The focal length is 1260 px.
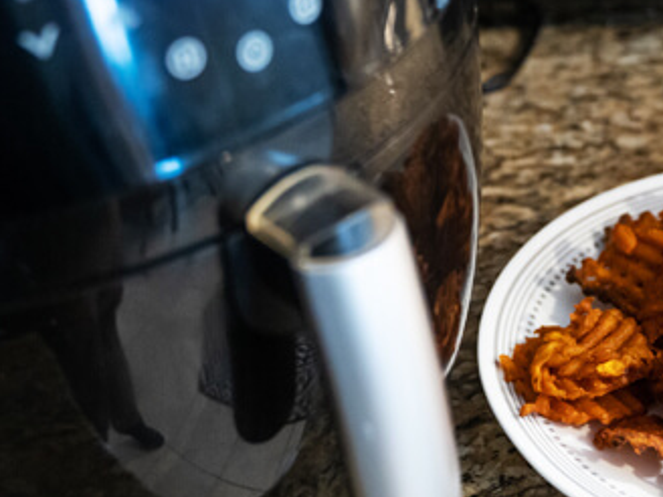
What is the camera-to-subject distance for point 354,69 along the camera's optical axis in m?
0.46

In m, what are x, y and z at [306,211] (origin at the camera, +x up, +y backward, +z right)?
(0.01, -0.43, -0.01)

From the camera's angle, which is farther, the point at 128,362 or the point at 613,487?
the point at 613,487

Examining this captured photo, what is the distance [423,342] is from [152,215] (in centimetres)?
10

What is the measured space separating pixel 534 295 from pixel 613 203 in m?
0.11

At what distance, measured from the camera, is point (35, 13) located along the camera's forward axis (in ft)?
1.29

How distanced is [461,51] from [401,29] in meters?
0.06

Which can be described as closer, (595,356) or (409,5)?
(409,5)

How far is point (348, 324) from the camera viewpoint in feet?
1.35

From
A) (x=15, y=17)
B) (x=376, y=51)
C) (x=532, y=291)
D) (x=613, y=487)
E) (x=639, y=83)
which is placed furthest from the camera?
(x=639, y=83)

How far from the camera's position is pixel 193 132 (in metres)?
0.42

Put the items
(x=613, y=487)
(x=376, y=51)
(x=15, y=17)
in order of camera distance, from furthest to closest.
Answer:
(x=613, y=487)
(x=376, y=51)
(x=15, y=17)

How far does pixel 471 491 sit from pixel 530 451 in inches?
2.6

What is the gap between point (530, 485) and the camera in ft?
2.25

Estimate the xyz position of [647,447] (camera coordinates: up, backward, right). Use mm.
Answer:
(-101, -626, 160)

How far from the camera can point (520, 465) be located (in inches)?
27.5

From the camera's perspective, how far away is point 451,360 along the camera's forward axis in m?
0.62

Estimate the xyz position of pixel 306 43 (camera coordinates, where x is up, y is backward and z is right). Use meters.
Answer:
(0.07, -0.44, -0.01)

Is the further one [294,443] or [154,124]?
[294,443]

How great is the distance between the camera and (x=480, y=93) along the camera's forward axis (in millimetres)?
585

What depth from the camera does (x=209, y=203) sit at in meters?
0.44

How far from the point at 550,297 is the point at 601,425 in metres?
0.11

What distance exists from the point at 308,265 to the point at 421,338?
2.0 inches
